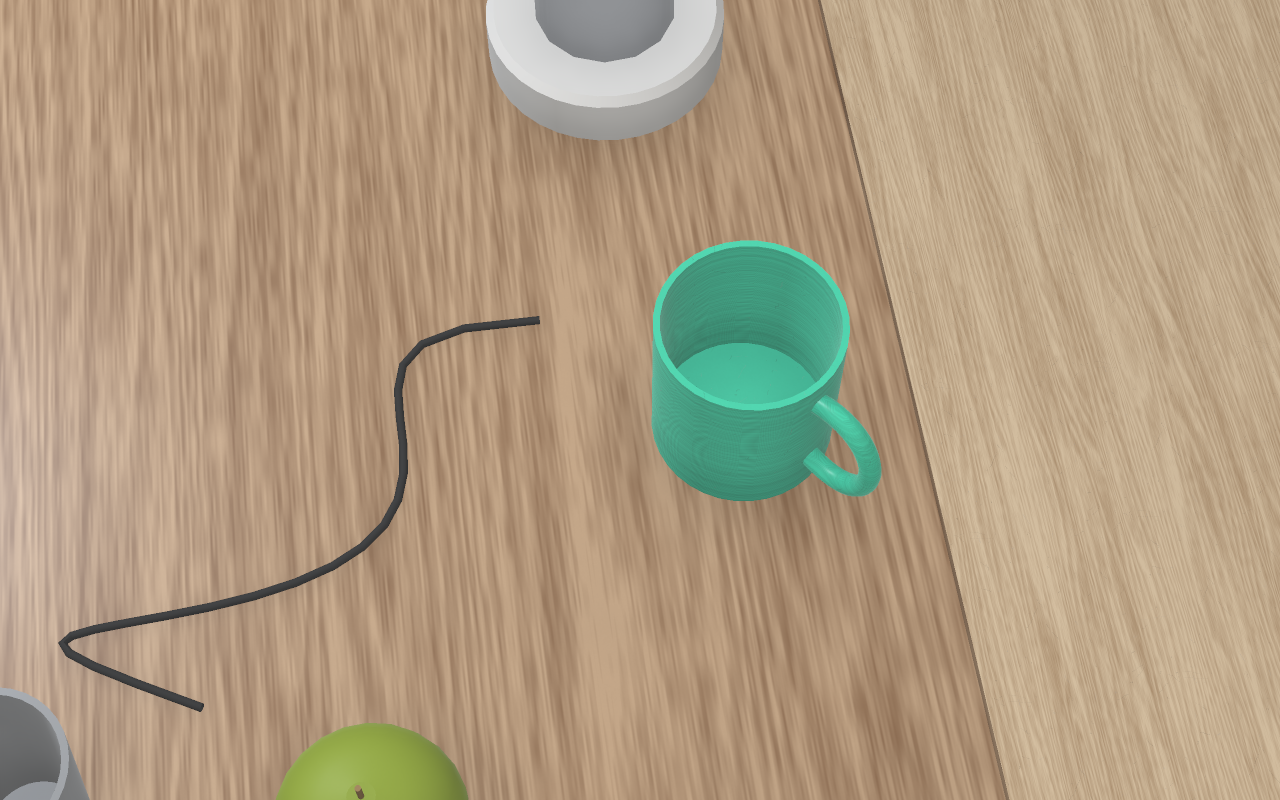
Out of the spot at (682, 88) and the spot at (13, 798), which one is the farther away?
The spot at (682, 88)

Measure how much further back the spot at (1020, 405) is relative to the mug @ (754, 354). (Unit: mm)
893 mm

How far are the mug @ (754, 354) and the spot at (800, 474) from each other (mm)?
69 mm

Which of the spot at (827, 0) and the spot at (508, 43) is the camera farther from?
The spot at (827, 0)

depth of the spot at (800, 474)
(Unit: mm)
892 mm

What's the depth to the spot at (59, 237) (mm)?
965 mm

